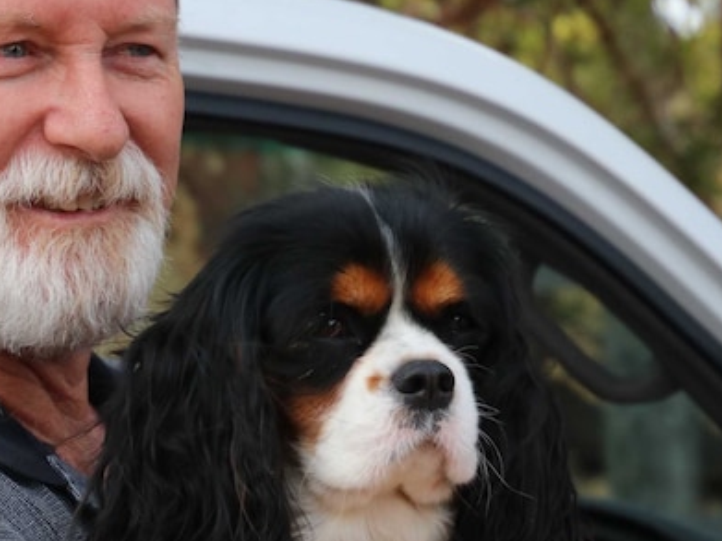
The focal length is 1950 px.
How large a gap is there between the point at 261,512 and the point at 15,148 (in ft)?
1.61

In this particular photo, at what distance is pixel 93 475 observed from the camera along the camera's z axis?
7.30 ft

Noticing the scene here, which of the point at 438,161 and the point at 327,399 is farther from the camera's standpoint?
the point at 438,161

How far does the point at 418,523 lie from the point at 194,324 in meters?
0.35

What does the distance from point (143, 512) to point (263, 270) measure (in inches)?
12.2

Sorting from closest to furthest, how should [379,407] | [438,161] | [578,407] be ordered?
[379,407], [438,161], [578,407]

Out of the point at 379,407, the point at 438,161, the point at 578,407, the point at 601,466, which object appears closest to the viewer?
the point at 379,407

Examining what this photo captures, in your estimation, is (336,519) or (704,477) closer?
(336,519)

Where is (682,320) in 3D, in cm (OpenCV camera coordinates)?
(45, 7, 276)

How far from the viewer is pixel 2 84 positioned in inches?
84.0

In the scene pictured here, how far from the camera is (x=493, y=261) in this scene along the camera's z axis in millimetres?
2382

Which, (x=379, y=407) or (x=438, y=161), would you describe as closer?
(x=379, y=407)

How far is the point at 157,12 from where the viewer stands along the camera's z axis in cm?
223

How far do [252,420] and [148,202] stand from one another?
302mm

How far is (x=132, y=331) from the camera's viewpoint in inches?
95.6

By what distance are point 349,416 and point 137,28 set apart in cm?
50

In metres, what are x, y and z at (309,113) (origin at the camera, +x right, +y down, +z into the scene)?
(-0.07, -0.21, 2.59)

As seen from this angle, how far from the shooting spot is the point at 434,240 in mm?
2257

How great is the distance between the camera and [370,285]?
2184 millimetres

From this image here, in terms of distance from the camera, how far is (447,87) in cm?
264

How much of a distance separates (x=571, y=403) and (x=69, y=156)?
3386 millimetres

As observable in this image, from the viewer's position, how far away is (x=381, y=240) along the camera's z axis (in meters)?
2.21

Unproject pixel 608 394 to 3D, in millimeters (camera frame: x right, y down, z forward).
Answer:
(385, 193, 3058)
